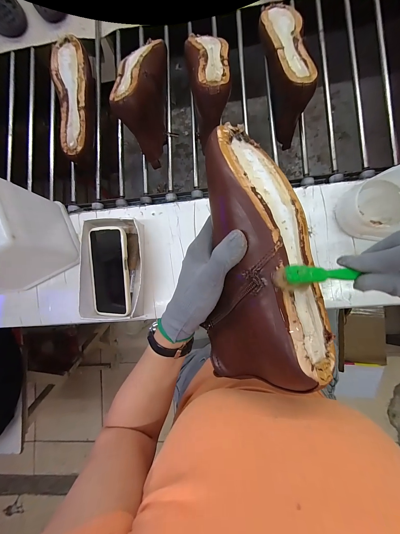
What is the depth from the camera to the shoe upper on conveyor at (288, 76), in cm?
46.5
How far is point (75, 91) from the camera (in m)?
0.465
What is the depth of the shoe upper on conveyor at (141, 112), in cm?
46.5
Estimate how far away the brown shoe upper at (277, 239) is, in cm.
22.1
